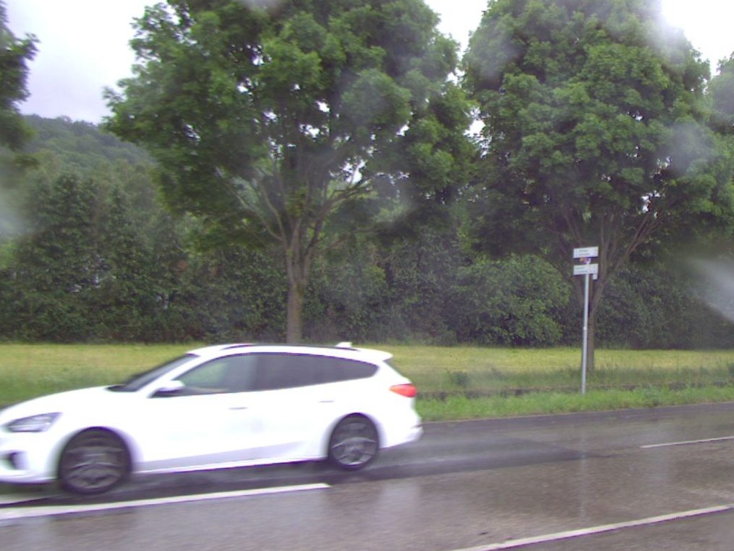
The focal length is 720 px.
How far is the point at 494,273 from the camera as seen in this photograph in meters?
52.2

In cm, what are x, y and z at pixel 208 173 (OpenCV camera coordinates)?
(-322, -202, 1602)

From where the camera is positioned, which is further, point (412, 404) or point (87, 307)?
point (87, 307)

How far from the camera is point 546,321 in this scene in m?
54.4

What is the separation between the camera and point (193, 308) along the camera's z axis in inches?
1813

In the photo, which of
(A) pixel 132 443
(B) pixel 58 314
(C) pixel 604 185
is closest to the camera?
(A) pixel 132 443

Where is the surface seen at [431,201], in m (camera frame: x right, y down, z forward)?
(1.68, -1.81, 18.50)

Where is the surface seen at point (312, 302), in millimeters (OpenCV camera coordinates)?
(-3496, 1786, 49281)

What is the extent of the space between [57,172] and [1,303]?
311 inches

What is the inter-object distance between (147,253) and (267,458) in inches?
1606

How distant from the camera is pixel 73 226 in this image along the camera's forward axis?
147 ft

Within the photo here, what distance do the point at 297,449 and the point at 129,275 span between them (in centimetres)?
3924

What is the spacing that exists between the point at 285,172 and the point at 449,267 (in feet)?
122

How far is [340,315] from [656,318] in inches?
1188

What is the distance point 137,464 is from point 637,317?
5801 cm

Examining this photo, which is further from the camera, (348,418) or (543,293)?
(543,293)

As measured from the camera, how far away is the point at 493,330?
5450cm

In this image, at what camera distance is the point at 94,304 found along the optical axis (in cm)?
4443

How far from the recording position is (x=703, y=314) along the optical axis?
64.6 m

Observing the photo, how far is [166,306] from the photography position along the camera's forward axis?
46764 mm

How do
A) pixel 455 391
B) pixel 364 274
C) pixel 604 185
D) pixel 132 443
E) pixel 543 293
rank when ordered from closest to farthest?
pixel 132 443 < pixel 455 391 < pixel 604 185 < pixel 364 274 < pixel 543 293

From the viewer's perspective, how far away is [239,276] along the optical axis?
157 ft
